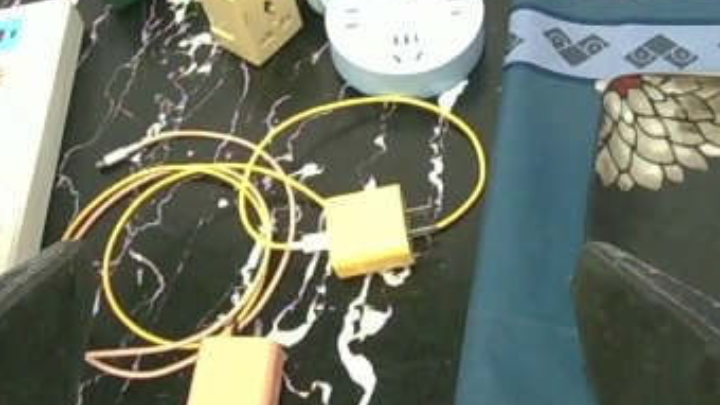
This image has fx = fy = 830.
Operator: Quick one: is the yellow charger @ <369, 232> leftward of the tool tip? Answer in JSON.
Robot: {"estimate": false}
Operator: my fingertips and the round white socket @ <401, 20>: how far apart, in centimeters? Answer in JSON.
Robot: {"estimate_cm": 39.0}
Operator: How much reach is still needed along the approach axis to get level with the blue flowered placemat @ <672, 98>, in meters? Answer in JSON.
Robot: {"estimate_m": 0.235}
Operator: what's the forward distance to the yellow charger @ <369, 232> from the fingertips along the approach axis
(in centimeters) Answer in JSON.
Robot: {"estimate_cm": 16.7}
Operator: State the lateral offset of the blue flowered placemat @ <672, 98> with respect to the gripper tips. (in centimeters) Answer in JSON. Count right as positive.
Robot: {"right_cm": 18.6}
